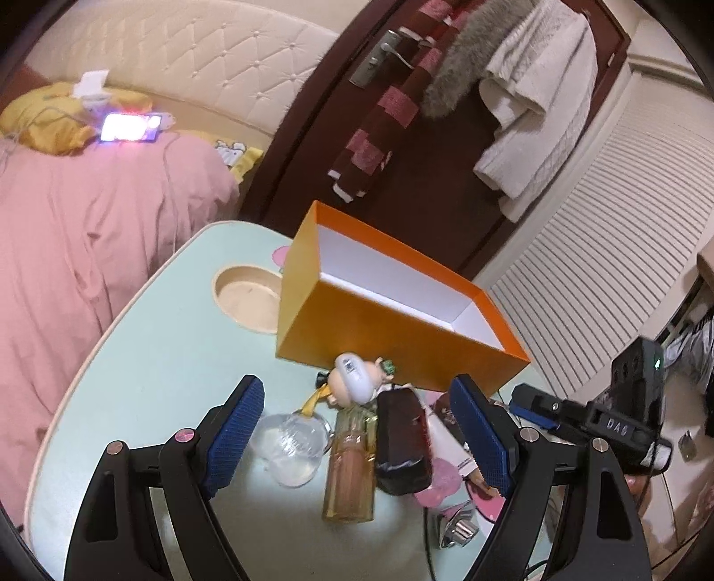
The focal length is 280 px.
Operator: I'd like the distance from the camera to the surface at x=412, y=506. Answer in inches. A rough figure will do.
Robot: The depth is 5 in.
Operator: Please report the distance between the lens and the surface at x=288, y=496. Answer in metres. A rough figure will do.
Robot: 0.10 m.
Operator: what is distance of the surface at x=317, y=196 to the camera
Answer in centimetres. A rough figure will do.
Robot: 73 cm.
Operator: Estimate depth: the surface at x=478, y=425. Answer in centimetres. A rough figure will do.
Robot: 8 cm from the camera.
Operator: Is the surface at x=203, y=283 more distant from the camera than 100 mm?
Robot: Yes.
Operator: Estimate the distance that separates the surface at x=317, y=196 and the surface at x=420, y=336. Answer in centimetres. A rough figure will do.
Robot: I get 66 cm.
